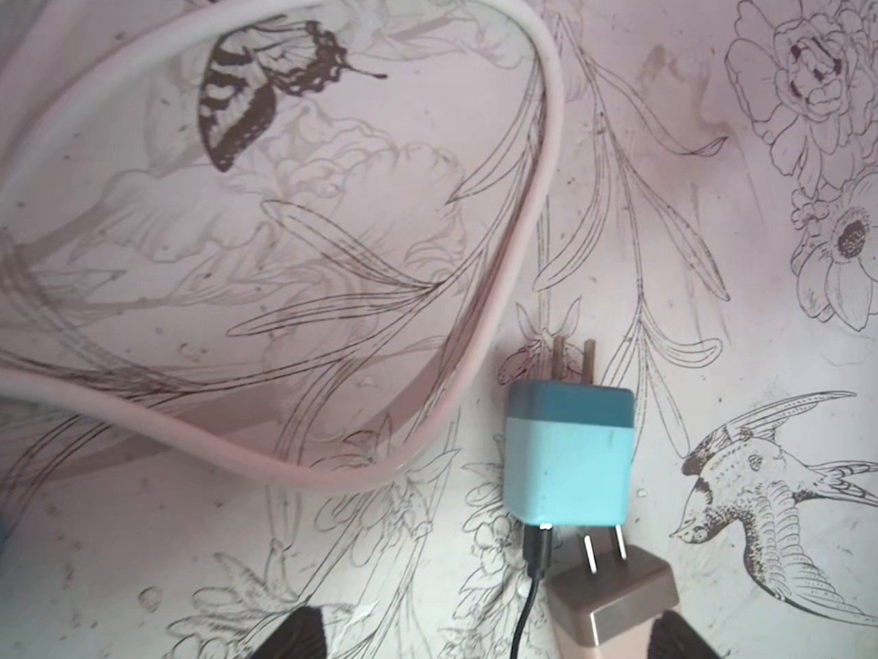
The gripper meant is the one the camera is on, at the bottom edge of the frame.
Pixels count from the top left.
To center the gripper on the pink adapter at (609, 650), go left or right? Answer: right
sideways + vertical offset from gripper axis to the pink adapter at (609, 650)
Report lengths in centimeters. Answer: 3.9 centimeters to the right; 5.8 centimeters down
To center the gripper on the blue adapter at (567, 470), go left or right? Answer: right
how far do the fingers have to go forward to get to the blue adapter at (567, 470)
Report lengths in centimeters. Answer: 6.1 centimeters
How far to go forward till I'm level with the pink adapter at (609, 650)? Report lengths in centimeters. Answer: 3.6 centimeters
